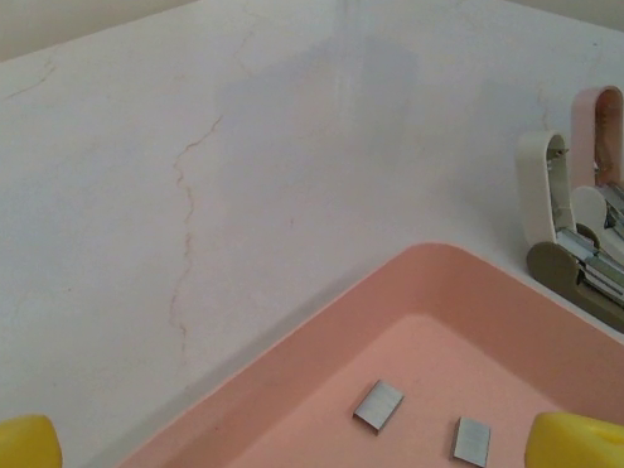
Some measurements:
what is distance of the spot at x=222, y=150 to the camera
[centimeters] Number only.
34.7

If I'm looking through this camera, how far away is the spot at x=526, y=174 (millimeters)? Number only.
250

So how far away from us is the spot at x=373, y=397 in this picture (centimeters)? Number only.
20.5

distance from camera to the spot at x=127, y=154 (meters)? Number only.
0.340

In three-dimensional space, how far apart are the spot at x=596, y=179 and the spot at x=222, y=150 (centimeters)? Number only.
23.5

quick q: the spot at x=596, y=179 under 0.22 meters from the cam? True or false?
false

